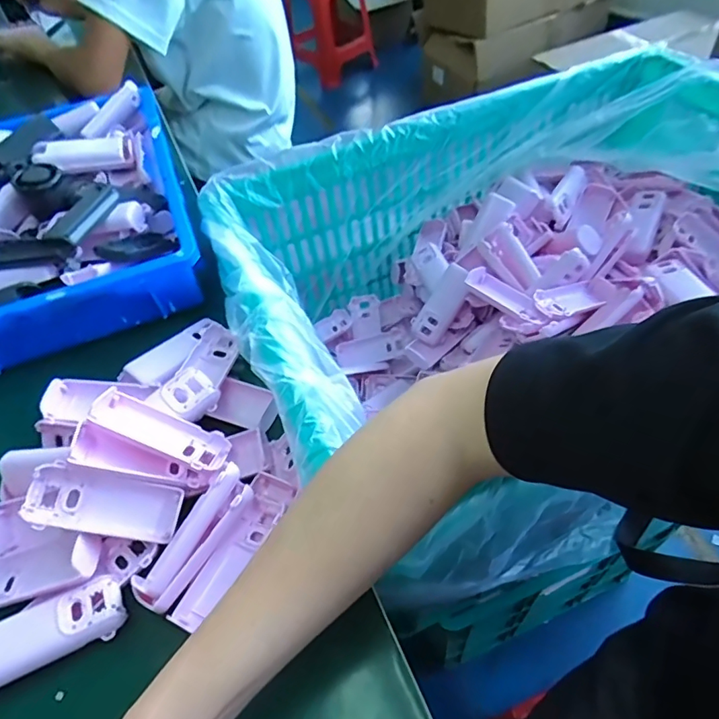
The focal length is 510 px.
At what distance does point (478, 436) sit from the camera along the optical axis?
0.272 meters

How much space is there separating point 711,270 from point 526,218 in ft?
0.728

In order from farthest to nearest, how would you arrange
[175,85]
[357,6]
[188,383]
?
[357,6] > [175,85] > [188,383]

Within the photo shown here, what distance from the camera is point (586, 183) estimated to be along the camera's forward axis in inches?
27.81

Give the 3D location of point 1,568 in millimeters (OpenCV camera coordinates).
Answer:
(-283, 166, 401)

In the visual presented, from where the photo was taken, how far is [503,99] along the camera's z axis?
2.247 ft

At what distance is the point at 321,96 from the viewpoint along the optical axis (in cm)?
243.6

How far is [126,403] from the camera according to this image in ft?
1.406

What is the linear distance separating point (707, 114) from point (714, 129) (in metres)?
0.041

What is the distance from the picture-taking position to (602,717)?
0.413m

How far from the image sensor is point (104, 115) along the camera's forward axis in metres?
0.742

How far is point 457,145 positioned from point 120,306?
0.493 m

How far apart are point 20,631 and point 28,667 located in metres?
0.025

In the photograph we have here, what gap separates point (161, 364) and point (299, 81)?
7.388ft

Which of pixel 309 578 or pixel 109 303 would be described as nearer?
pixel 309 578

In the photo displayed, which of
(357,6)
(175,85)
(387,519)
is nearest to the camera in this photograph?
(387,519)

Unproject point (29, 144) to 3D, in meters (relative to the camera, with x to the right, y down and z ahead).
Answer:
(-0.417, -0.268, 0.681)

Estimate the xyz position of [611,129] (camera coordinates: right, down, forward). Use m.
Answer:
(0.339, -0.306, 0.696)

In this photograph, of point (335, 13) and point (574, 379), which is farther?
point (335, 13)

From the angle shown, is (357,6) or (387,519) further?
(357,6)

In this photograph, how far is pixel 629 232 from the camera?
618 mm

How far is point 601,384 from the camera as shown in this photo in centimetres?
23.5

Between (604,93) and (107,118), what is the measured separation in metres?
0.692
